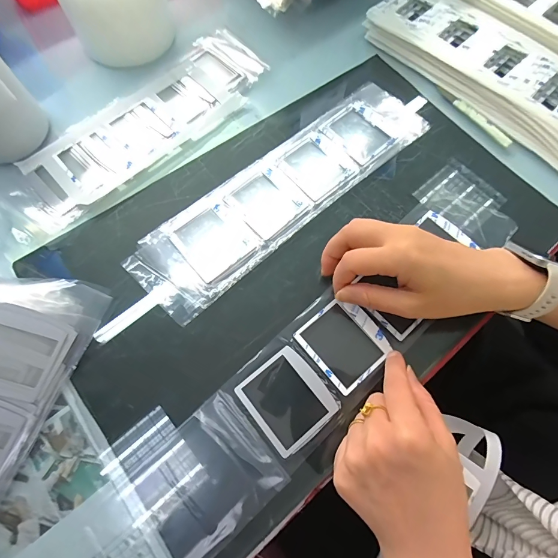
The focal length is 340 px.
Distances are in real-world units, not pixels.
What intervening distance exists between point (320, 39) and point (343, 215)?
9.97 inches

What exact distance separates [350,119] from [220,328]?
0.263 meters

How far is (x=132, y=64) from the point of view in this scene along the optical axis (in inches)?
15.91

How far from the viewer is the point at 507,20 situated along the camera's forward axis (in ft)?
1.263

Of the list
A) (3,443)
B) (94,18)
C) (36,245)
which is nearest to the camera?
(3,443)

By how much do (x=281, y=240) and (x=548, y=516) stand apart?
29.2cm

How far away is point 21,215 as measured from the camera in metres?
0.331

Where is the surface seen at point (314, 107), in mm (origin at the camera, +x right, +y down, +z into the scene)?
(40, -197, 386)

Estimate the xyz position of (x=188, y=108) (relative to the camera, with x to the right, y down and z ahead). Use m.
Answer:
(-0.101, -0.189, 0.372)

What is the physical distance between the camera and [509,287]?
248 millimetres

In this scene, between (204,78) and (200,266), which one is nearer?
(200,266)

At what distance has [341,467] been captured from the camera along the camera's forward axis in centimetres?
22.6

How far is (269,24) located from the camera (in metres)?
0.404

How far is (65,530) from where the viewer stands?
24.5 centimetres

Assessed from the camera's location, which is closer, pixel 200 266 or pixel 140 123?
pixel 200 266

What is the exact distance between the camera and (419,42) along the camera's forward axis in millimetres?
377

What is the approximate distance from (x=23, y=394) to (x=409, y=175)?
40.2 cm

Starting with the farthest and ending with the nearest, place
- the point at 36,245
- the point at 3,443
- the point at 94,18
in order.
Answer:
the point at 94,18
the point at 36,245
the point at 3,443

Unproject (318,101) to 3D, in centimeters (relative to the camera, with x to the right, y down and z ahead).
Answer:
(4.6, -20.5, 38.9)

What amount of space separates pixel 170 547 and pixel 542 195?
462 millimetres

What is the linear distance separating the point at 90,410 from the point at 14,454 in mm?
58

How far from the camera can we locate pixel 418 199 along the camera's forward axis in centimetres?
34.1

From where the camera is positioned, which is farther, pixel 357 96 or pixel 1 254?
pixel 357 96
